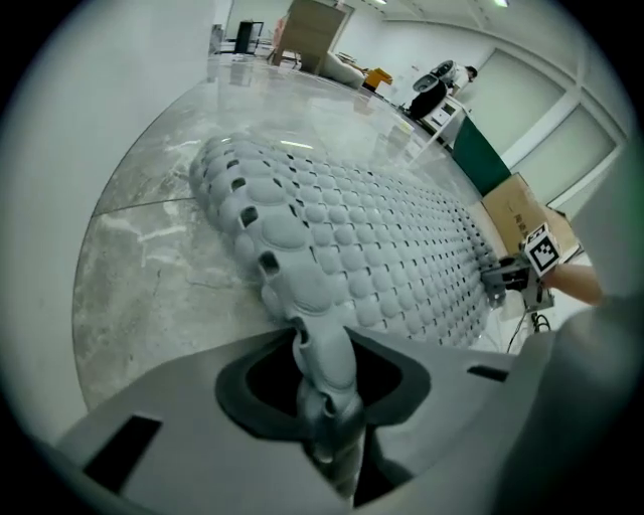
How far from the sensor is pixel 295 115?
28.2 cm

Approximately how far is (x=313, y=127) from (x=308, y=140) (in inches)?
3.03

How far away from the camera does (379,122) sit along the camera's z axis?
561mm

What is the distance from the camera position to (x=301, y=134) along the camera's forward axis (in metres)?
0.242

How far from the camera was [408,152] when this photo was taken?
1.519 feet

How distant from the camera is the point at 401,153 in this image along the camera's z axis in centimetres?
42.0

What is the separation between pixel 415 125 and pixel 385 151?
2.293 metres

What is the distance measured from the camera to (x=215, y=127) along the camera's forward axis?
0.612 ft

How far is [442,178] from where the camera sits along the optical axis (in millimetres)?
510

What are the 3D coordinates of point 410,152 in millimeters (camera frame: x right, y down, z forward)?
(361, -398, 478)

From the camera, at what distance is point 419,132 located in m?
1.184

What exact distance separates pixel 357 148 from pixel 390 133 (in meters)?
0.425

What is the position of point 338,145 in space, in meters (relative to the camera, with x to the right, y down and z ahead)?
(0.042, -0.217, 0.265)

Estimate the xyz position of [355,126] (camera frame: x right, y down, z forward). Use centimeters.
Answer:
(11.6, -39.1, 37.9)

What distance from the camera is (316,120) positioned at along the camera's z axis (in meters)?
0.301
